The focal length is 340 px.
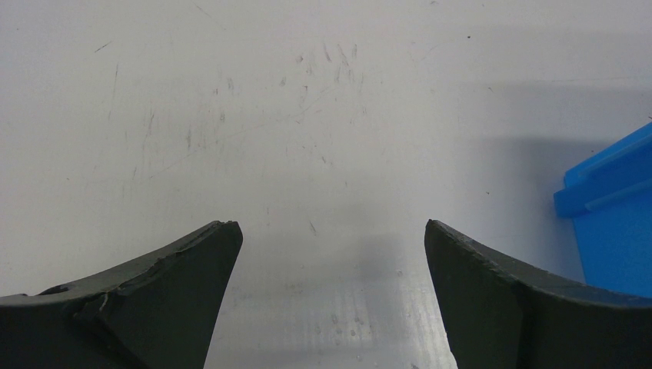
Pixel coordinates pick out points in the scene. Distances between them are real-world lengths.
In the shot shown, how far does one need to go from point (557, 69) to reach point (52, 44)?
0.37 metres

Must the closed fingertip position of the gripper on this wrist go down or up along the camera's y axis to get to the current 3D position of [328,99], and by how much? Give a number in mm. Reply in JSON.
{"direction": "up", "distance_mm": 79}

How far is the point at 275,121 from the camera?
226 millimetres

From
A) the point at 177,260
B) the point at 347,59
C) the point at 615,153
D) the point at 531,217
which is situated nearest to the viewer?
the point at 177,260

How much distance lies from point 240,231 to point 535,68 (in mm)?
237

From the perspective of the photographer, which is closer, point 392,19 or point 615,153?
point 615,153

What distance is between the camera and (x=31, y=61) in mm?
238

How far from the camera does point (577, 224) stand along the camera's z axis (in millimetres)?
202

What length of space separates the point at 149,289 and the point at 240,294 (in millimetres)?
115

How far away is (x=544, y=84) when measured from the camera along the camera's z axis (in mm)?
238

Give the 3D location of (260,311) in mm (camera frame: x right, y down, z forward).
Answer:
(-40, 70, 189)

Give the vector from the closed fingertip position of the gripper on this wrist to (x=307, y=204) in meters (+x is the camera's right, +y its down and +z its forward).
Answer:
(-0.013, -0.008, 0.059)

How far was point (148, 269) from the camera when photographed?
0.09 m

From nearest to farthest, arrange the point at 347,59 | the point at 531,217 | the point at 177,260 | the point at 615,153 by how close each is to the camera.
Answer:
the point at 177,260
the point at 615,153
the point at 531,217
the point at 347,59

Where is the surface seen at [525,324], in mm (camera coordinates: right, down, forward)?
(42, 30, 72)

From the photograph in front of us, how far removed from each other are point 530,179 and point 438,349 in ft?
0.40

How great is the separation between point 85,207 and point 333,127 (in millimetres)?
164

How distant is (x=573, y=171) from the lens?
0.21 meters

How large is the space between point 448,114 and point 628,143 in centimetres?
9.9

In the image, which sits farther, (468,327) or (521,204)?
(521,204)

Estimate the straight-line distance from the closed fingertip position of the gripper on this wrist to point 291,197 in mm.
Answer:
66

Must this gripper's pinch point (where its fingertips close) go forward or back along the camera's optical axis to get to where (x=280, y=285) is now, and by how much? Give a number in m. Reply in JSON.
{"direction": "forward", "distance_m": 0.044}

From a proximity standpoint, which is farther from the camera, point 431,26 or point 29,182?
point 431,26

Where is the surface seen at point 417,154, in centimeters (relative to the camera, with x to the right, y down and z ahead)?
(5.7, -2.1, 22.0)

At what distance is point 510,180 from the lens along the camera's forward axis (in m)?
0.21

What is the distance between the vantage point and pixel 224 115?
0.745ft

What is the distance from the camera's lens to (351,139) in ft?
0.73
